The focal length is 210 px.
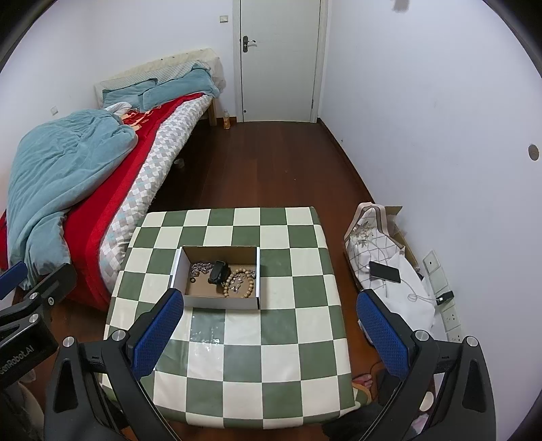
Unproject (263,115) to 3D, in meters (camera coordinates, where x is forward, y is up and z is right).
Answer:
(2.122, 1.302, -0.072)

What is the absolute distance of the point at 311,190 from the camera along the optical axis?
1.389 metres

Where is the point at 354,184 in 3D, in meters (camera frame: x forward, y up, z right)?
(1.468, 0.353, 0.646)

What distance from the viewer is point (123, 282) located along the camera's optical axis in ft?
1.450

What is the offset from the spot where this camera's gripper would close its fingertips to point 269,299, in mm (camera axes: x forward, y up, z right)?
(314, -113, -2)

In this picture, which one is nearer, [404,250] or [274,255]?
[274,255]

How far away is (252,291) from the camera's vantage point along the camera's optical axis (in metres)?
0.450

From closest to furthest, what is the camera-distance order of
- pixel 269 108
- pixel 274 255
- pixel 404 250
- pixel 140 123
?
pixel 274 255 < pixel 404 250 < pixel 140 123 < pixel 269 108

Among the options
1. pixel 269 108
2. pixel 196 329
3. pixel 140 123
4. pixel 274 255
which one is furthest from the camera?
pixel 269 108

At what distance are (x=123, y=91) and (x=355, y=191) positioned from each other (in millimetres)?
2535

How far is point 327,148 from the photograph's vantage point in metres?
1.811

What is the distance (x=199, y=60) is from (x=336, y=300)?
2271 mm

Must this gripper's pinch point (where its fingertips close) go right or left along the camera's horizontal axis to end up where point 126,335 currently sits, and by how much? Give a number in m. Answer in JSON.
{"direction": "left", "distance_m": 0.060}

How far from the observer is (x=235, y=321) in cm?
40.7

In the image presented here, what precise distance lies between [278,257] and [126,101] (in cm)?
220.8

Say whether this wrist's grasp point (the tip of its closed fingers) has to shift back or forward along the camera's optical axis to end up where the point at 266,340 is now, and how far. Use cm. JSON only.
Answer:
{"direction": "forward", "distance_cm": 25.3}

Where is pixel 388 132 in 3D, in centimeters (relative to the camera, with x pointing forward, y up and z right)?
(94.7, 55.4, 67.2)

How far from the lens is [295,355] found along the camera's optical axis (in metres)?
0.362

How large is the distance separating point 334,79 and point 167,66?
66.01 inches

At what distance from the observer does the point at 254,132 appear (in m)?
1.980

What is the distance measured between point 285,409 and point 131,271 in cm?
49.2

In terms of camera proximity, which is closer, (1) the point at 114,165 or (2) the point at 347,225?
(1) the point at 114,165

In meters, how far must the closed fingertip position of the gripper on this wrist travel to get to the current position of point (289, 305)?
0.333

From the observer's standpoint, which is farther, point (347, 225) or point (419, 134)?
point (347, 225)

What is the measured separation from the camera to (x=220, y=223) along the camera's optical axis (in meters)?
0.580

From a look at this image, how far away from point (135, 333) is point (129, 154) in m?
1.018

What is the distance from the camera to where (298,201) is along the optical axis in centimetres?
131.3
